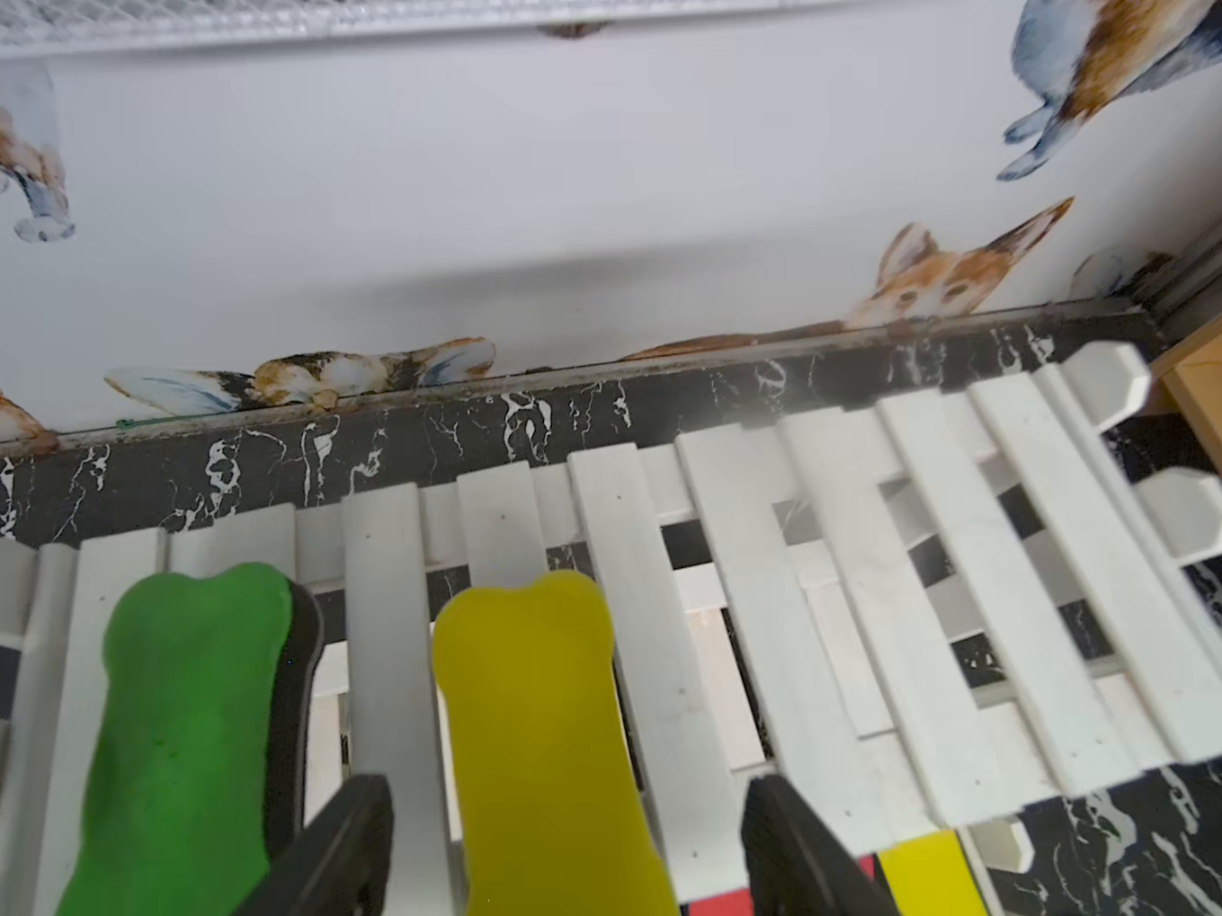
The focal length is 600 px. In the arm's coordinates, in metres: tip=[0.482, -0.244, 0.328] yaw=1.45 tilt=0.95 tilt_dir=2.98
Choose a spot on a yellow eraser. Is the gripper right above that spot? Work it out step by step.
Yellow eraser: pixel (549, 734)
Spot straight below the gripper: (569, 807)
Gap right in the image ~ -0.003 m
Gap up in the image ~ 0.011 m
Image right, in the arm's axes = (cos(yaw), sin(yaw)) = (cos(1.45), sin(1.45)) = (0.121, 0.993)
Image up, in the arm's axes = (-sin(yaw), cos(yaw)) = (-0.993, 0.121)
Move = gap right * image right + gap up * image up = -0.003 * (0.121, 0.993) + 0.011 * (-0.993, 0.121) = (-0.011, -0.002) m
New position = tip + move = (0.482, -0.244) + (-0.011, -0.002) = (0.471, -0.246) m
Length of the move = sqrt((-0.011)**2 + (-0.002)**2) = 0.011 m
Lined up (within 0.02 m)? 0.011 < 0.02, so yes
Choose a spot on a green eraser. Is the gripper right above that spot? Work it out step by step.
Green eraser: pixel (174, 779)
Spot straight below the gripper: (569, 807)
Gap right in the image ~ -0.071 m
Gap up in the image ~ 0.004 m
Image right, in the arm's axes = (cos(yaw), sin(yaw)) = (cos(1.45), sin(1.45)) = (0.121, 0.993)
Image up, in the arm's axes = (-sin(yaw), cos(yaw)) = (-0.993, 0.121)
Move = gap right * image right + gap up * image up = -0.071 * (0.121, 0.993) + 0.004 * (-0.993, 0.121) = (-0.013, -0.070) m
New position = tip + move = (0.482, -0.244) + (-0.013, -0.070) = (0.469, -0.314) m
Length of the move = sqrt((-0.013)**2 + (-0.070)**2) = 0.071 m
Lined up (within 0.02 m)? 0.071 >= 0.02, so no
